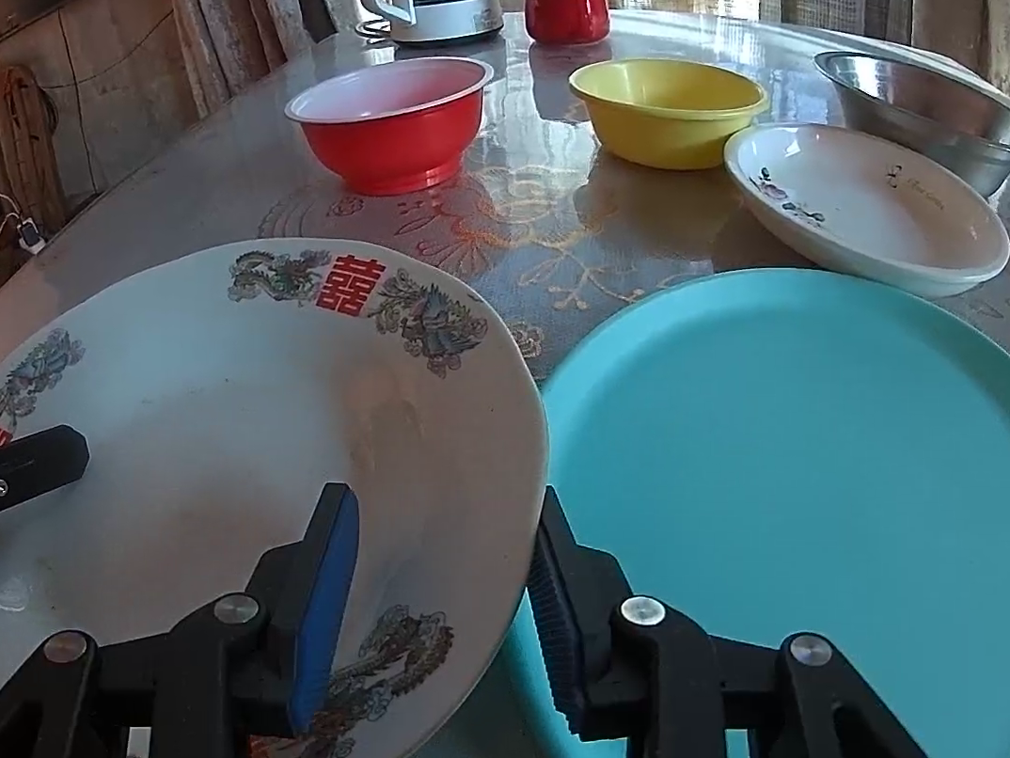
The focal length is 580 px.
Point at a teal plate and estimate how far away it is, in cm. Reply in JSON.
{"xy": [786, 450], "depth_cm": 14.3}
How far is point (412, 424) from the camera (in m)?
0.154
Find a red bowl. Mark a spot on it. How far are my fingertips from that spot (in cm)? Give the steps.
Where the fingertips would meet: at (441, 503), depth ≈ 12.9 cm
Red bowl: at (394, 127), depth ≈ 25.9 cm
Forward = object depth − fingertip depth = 25.9 − 12.9 = 13.0 cm
Right of the fingertips ≈ -2.1 cm
Down from the fingertips ≈ -13.9 cm
Total distance = √(forward² + right² + down²) = √(13.0² + (-2.1)² + (-13.9)²) = 19.1 cm
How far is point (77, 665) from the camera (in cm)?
5.8
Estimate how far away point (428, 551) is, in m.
0.119
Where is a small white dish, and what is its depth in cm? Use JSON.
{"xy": [854, 203], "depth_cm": 23.6}
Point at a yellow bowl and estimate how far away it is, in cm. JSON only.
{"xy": [655, 110], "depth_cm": 25.3}
